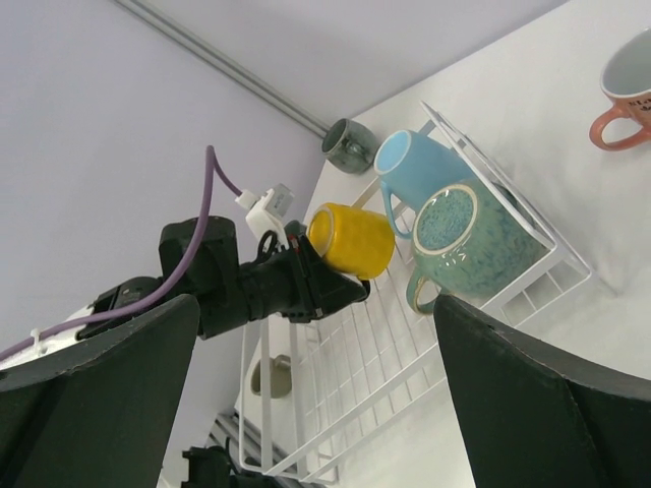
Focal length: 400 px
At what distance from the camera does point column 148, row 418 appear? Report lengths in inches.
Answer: 4.2 in
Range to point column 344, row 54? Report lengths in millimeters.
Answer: 774 mm
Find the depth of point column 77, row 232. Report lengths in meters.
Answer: 0.751 m
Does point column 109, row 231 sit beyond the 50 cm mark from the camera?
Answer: yes
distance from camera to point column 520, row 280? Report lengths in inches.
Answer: 11.9 in
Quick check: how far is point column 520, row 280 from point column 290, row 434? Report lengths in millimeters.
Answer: 468 mm
